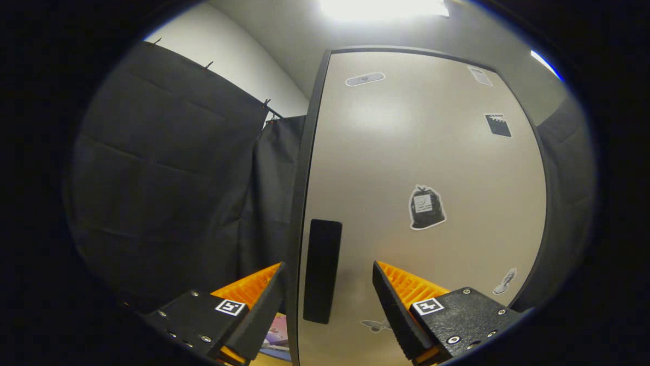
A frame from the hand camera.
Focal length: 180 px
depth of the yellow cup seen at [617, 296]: Yellow cup not found.
